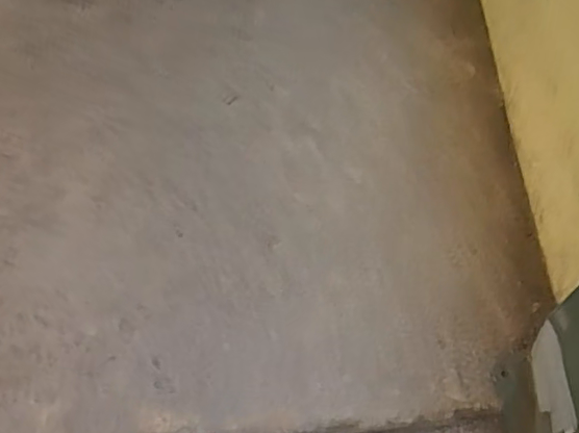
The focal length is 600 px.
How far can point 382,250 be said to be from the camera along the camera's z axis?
3.789 ft

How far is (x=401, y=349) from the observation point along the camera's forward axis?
41.06 inches

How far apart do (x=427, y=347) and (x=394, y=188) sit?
1.172 ft

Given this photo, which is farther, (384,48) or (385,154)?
(384,48)

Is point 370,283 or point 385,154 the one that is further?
point 385,154

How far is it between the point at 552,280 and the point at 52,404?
0.901m

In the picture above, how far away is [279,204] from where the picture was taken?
1242 millimetres

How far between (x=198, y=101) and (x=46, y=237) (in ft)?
1.424

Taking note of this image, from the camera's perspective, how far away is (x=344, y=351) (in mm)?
1052

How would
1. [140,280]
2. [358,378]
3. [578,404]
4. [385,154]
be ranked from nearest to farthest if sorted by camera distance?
[578,404] → [358,378] → [140,280] → [385,154]

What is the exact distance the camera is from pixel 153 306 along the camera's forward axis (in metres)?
1.133

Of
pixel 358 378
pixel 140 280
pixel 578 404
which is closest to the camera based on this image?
pixel 578 404

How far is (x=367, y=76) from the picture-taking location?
1460mm

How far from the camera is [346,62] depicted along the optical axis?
149.5 centimetres

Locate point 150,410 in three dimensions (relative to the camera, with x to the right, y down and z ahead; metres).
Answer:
(-0.237, 0.333, 1.034)

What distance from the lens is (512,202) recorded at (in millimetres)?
1175

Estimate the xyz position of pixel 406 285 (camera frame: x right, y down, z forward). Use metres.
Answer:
(0.222, 0.131, 1.113)

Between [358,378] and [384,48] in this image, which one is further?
[384,48]

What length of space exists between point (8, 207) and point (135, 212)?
268 mm

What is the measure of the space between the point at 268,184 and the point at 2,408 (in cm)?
63.0

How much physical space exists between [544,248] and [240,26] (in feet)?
2.892

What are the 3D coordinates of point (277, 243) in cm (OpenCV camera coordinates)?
(-2.2, 5.3, 119.3)

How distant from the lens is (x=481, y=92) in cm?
135.7
